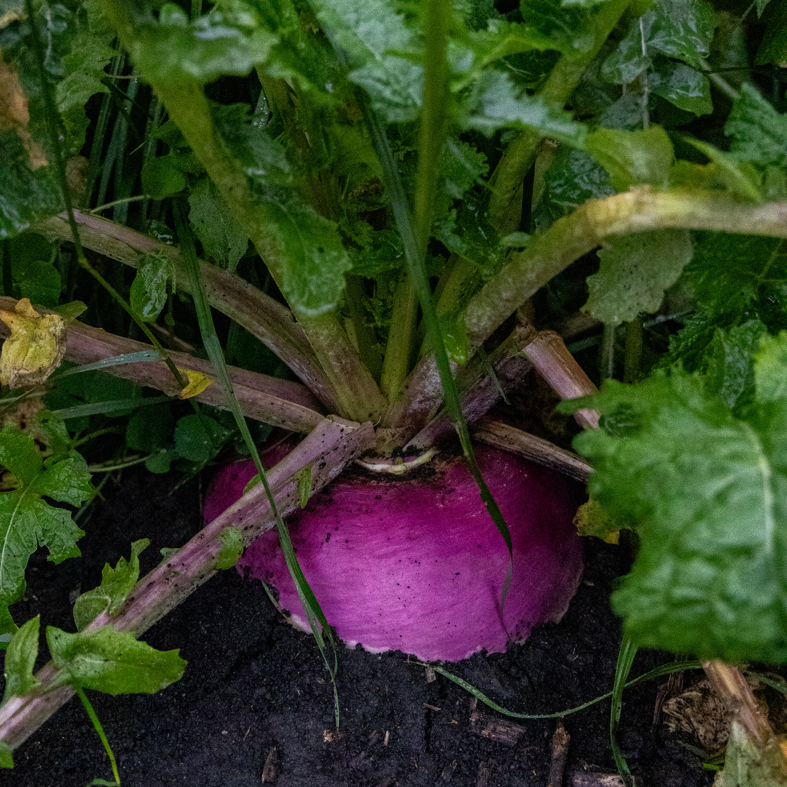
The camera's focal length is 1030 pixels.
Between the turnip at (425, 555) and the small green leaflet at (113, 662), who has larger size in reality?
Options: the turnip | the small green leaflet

the turnip

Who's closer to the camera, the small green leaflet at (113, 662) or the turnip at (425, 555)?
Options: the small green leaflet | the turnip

the small green leaflet

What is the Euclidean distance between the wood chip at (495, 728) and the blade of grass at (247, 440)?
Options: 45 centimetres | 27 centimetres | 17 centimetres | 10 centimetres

10 centimetres

